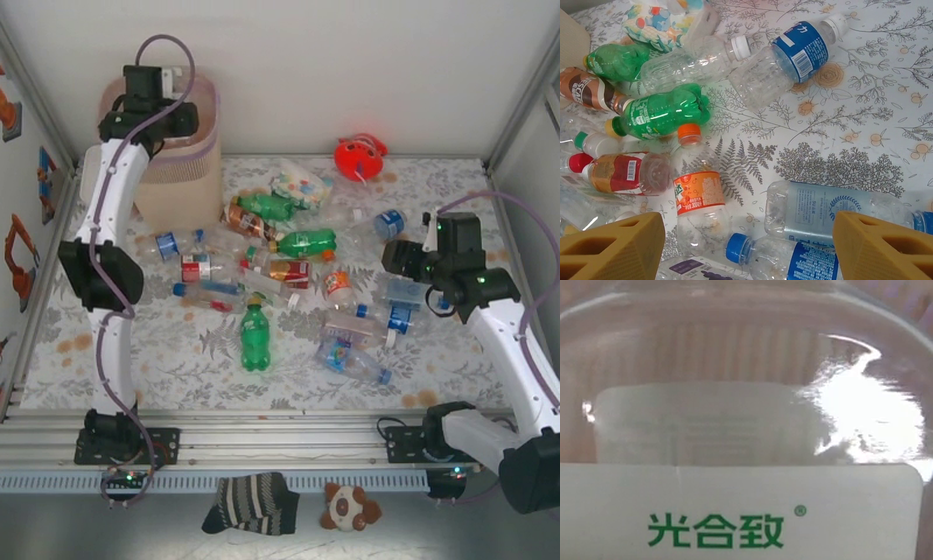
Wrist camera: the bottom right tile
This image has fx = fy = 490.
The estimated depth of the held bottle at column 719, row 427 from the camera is 2.8 inches.
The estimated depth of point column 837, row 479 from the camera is 2.7 inches.
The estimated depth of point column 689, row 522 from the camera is 2.6 inches.
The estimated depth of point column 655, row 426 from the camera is 2.8 inches.
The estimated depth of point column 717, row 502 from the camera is 2.6 inches.
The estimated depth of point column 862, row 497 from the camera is 2.7 inches.
